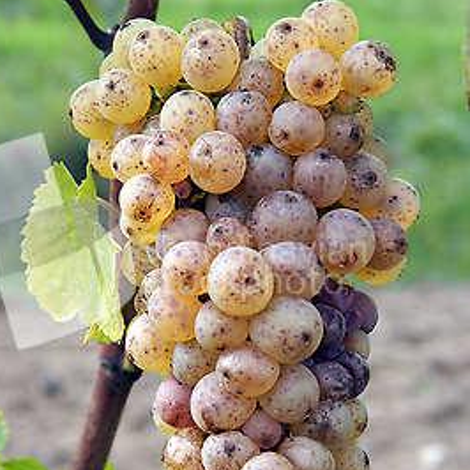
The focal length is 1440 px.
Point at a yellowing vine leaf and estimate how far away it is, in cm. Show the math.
Position in the image: (71, 255)
Endpoints: (50, 168), (96, 338)
Apparent size = √((96 - 50)² + (338 - 168)²) = 176 px
Actual size ≈ 4.5 cm
Distance from the camera = focal length × actual size / apparent size = 1440 × 4.5 / 176 = 36.8 cm
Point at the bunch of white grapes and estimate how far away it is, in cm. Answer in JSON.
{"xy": [251, 276], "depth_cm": 32.9}
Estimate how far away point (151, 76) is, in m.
0.354
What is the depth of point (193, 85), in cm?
34.7
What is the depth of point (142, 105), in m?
0.360
